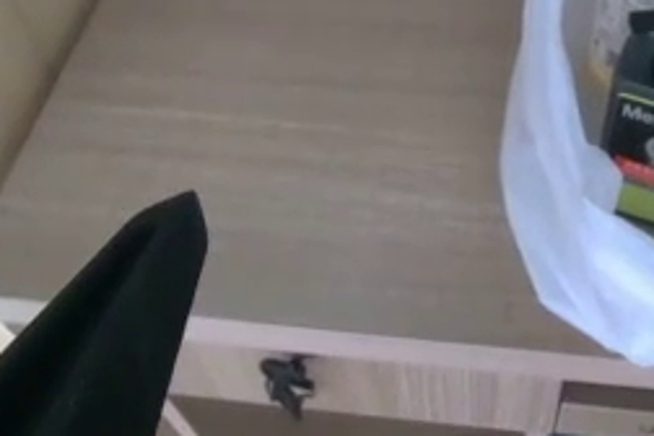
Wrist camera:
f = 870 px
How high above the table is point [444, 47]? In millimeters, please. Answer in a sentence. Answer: Its height is 0 mm.
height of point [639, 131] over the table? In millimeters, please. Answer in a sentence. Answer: Its height is 73 mm.
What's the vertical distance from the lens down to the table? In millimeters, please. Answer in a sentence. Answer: The camera is at 385 mm.
